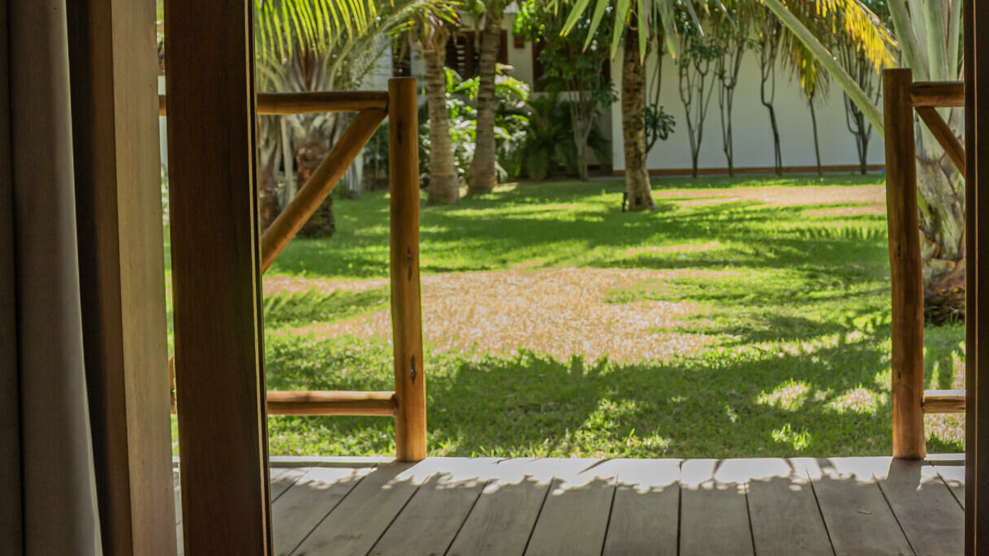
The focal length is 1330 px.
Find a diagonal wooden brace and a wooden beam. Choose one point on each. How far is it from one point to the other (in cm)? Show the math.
Diagonal wooden brace: at (319, 184), depth ≈ 352.0 cm
Wooden beam: at (902, 265), depth ≈ 352.0 cm
Difference in the image plane ≈ 156.0 cm
Depth difference = 352.0 - 352.0 = 0.0 cm
Total distance = sqrt(difference in the image plane^2 + depth difference^2) = sqrt(156.0^2 + 0.0^2) = 156.0 cm
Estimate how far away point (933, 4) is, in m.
4.931
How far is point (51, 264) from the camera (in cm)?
196.0
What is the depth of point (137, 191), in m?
2.132
